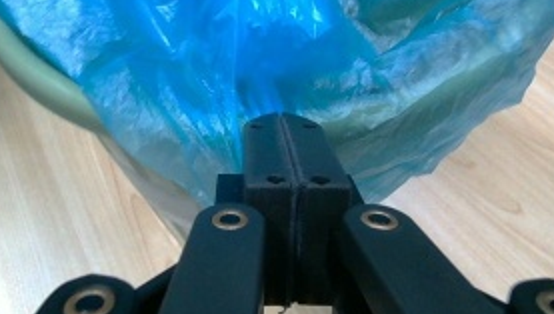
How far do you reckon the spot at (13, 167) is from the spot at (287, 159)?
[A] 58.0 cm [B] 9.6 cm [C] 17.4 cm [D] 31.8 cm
[D]
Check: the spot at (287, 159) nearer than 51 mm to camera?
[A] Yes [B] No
[B]
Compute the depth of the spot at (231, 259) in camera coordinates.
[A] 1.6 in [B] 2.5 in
[B]
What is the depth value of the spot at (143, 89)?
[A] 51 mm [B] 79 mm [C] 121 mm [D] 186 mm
[C]
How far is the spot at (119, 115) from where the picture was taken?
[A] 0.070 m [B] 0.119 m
[B]
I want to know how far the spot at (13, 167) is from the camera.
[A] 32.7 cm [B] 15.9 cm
[A]
